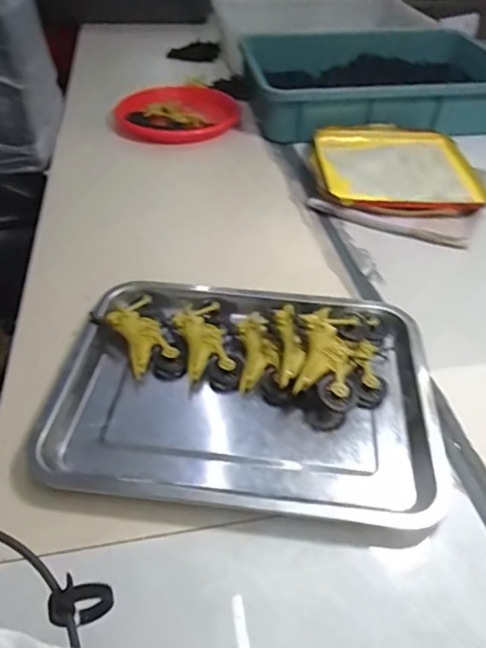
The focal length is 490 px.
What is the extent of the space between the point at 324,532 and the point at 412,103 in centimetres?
81.1

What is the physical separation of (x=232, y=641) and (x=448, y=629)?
0.15 m

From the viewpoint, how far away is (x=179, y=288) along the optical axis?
56.5 centimetres

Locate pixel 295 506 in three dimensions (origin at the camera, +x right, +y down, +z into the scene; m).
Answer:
(0.043, 0.149, 0.403)

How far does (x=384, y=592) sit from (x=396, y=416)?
0.527 feet

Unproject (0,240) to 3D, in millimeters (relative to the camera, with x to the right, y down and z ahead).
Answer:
(-413, -142, 842)

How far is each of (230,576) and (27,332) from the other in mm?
354

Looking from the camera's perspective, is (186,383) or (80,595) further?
(186,383)

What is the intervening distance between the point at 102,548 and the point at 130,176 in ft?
1.85

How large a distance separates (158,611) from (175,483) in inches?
3.83

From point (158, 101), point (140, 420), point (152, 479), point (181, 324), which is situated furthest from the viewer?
point (158, 101)

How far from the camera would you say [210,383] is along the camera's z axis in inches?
19.38

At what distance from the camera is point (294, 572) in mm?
368

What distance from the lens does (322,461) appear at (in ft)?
1.44

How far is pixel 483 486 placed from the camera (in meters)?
0.42

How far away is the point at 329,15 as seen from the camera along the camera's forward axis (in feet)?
4.55

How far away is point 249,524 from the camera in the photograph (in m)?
0.39

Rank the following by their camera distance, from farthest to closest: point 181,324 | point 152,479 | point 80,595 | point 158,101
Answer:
point 158,101, point 181,324, point 152,479, point 80,595

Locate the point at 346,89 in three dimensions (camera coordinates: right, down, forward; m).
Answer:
(0.188, -0.427, 0.897)

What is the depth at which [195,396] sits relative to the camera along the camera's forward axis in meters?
0.48

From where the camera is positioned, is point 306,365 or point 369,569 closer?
point 369,569

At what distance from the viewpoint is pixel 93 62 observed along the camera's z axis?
1.21 m

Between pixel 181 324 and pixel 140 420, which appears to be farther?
pixel 181 324
